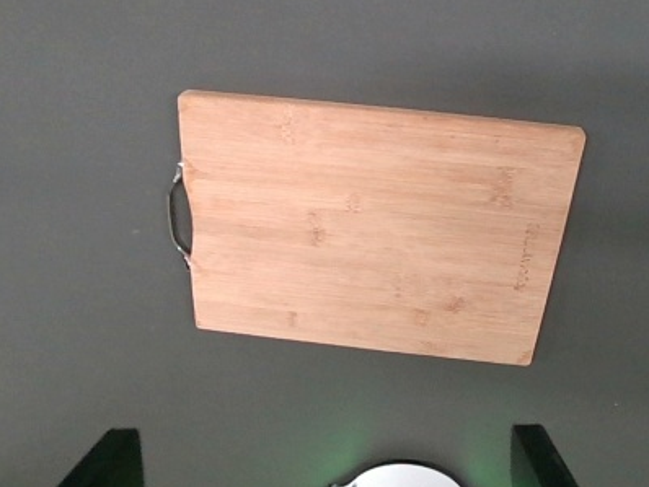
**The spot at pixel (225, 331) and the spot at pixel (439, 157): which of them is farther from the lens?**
The farther one is the spot at pixel (225, 331).

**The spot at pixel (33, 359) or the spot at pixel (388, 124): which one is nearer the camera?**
The spot at pixel (388, 124), it seems.

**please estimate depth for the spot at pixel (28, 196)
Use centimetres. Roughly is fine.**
It's about 61 cm away.

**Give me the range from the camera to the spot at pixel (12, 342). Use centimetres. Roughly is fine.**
The camera is 70 cm from the spot at pixel (12, 342).

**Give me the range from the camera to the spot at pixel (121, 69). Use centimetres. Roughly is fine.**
53 cm.

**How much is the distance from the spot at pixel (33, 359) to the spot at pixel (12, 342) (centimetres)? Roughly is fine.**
Just about 3 cm.

